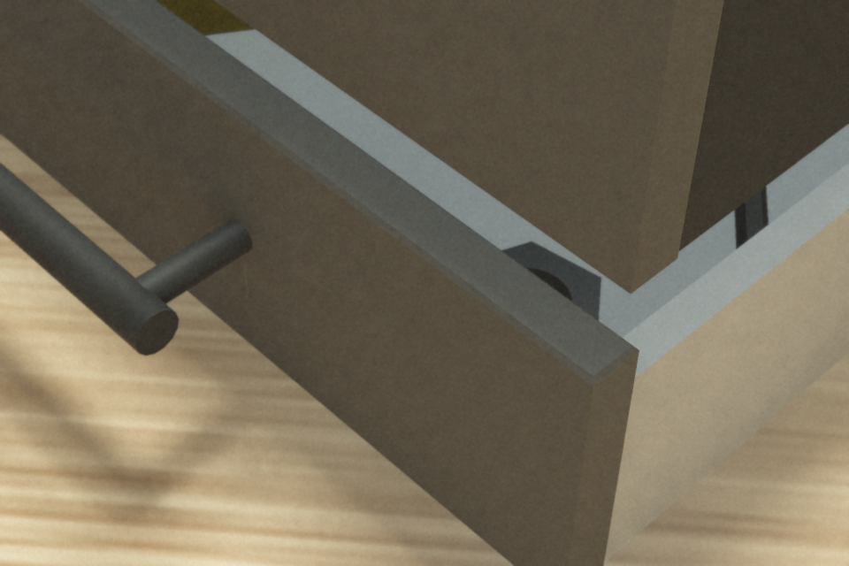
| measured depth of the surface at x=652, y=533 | 37.8 centimeters. |
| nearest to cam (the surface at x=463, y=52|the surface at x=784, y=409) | The surface at x=463, y=52. |
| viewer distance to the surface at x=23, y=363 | 40.7 centimeters. |
